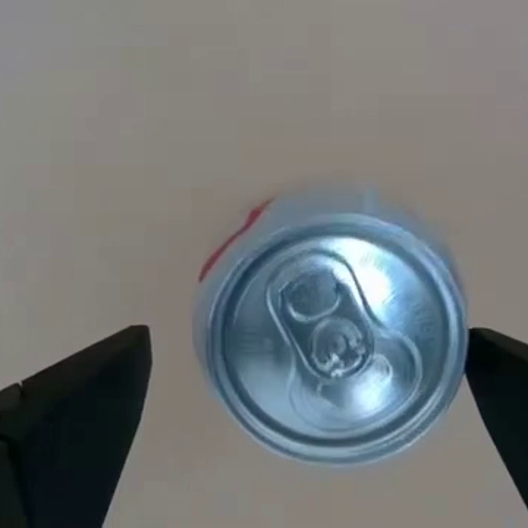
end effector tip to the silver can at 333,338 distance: 1.2 cm
